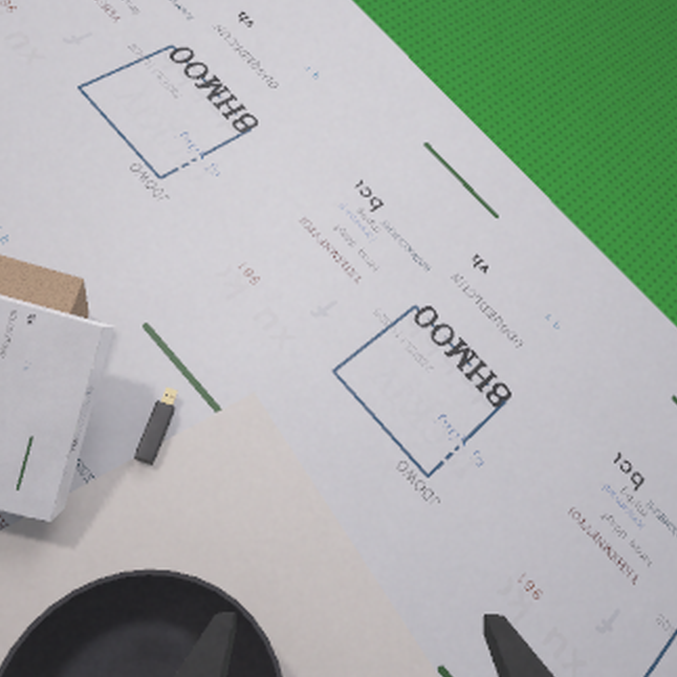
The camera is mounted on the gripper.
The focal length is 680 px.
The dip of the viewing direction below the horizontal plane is 61 deg.
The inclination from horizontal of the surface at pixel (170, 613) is 47 deg.
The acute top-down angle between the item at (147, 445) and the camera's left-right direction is 75 deg.
